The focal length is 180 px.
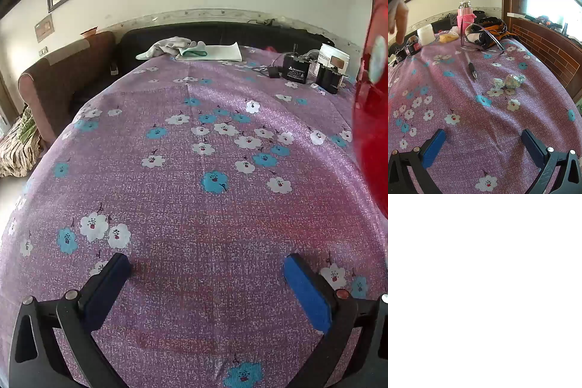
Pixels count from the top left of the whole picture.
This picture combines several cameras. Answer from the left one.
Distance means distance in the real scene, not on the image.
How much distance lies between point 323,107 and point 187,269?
31.0 centimetres

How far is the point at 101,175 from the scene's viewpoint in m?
0.15

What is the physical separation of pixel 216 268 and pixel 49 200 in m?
0.17

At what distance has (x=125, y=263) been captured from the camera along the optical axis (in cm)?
10.2

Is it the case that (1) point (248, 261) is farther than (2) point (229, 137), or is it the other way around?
(2) point (229, 137)

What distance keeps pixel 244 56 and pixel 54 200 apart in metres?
0.54

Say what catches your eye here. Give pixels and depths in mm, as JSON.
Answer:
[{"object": "flowered purple cloth", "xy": [196, 185], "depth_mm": 146}]

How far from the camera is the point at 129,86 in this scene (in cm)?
27.7

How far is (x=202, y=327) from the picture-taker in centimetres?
8.6

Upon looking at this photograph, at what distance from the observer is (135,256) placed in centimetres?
11.3

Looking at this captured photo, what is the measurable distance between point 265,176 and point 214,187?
4.6cm

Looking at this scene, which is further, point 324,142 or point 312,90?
point 312,90

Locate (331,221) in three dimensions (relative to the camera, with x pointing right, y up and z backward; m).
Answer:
(0.111, -0.022, -0.117)

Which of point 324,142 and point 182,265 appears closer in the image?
point 182,265

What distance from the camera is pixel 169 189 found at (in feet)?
0.47

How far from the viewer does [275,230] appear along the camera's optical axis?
119mm

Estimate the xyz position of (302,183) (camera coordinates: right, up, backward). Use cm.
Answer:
(9.5, 1.0, -14.1)

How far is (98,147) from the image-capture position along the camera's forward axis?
0.18 meters
